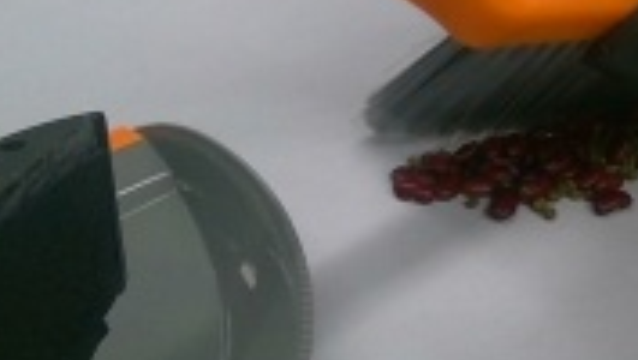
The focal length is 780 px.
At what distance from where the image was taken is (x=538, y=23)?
0.23 meters

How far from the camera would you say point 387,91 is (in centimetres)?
28.6

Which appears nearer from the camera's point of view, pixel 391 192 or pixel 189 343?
pixel 189 343

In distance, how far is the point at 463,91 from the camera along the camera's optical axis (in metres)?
0.28

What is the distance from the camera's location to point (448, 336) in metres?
0.23

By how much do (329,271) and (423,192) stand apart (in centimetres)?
4.9

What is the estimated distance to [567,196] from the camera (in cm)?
27.9

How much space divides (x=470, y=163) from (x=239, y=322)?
0.364 ft

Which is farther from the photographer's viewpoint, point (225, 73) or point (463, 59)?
point (225, 73)

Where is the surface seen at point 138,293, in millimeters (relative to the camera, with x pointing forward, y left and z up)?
(235, 50, -32)

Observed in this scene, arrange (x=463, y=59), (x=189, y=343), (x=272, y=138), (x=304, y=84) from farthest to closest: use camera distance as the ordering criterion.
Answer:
(x=304, y=84) > (x=272, y=138) > (x=463, y=59) > (x=189, y=343)

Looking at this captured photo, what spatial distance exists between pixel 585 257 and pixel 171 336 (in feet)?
0.44

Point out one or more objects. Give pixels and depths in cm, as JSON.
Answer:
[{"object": "beans", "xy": [556, 167], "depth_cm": 28.8}]

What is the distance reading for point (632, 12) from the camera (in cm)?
24.1

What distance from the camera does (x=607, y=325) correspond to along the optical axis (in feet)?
0.77

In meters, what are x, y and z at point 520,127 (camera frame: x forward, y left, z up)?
(0.304, -0.081, 0.021)

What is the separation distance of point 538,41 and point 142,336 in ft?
0.49

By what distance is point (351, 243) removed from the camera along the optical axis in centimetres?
25.6
